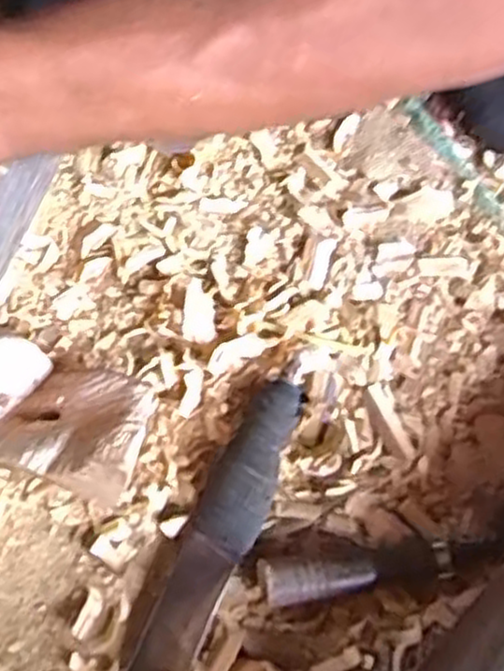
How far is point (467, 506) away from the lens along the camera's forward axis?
0.49 meters

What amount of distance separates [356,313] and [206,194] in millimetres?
127

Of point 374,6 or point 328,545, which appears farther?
point 328,545

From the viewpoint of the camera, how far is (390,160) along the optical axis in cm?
52.5

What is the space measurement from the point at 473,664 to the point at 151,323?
25.0 centimetres

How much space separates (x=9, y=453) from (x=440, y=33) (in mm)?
316

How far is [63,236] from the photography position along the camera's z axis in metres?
0.49

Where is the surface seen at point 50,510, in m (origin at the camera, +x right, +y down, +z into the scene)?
(-0.125, 0.107, 0.457)

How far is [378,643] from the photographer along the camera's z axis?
1.548ft

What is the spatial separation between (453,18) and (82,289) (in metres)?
0.31

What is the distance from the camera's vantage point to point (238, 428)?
0.48 metres

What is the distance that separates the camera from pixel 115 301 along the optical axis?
1.589 ft

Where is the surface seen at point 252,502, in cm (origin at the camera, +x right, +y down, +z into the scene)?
(-0.3, 9.5, 45.4)

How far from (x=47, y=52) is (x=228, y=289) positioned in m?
0.28

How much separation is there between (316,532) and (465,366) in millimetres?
143

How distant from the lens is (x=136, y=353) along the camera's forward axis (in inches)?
18.98

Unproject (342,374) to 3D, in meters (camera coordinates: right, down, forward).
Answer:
(0.055, 0.022, 0.496)

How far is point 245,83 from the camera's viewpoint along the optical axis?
25.2 centimetres

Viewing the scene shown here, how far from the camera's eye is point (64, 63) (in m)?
0.23
